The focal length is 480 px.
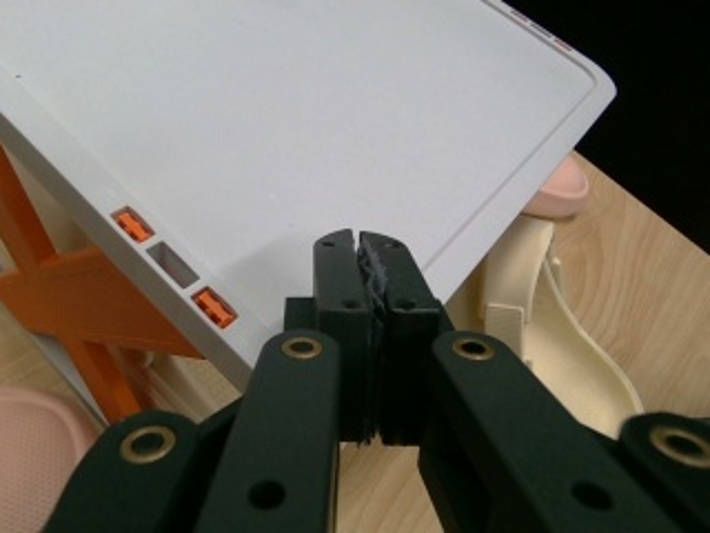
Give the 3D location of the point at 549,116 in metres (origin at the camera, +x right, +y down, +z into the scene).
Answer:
(0.079, -0.062, 0.206)

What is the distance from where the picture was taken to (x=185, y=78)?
0.460 ft

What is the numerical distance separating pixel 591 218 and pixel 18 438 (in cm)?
49.9

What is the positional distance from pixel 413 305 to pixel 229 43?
123mm

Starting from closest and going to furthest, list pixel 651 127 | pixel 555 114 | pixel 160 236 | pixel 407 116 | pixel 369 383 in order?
pixel 369 383, pixel 160 236, pixel 407 116, pixel 555 114, pixel 651 127

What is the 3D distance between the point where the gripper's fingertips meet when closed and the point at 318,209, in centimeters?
2.9

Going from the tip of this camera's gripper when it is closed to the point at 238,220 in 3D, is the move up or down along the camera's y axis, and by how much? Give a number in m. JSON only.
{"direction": "up", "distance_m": 0.019}

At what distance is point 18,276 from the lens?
17.7 centimetres

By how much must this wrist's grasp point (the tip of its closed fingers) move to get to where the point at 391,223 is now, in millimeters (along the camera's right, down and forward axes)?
(12, -20, 23)

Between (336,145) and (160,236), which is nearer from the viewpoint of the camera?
(160,236)

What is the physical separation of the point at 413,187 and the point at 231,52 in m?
0.075

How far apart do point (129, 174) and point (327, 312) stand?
2.72 inches

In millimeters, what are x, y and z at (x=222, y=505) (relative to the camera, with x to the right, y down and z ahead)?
(-13, 23, 46)

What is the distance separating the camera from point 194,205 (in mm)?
116

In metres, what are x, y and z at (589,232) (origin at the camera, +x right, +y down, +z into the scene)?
(0.222, -0.033, 0.483)

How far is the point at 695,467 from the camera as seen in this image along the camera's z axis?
0.186ft

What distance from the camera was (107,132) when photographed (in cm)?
11.8

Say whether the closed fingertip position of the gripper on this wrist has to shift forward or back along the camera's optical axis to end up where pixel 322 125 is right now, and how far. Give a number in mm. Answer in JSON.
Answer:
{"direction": "forward", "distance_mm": 37}

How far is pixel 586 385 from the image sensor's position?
1.119ft

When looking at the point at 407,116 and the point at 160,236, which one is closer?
the point at 160,236

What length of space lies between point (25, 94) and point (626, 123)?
2.803 ft

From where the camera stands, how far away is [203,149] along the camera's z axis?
5.00 inches

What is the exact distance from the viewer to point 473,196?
15.7 centimetres

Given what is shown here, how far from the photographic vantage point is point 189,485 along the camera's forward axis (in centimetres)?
5.5

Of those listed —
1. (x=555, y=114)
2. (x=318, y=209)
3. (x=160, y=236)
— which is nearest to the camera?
(x=160, y=236)

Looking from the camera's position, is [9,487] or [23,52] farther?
[9,487]
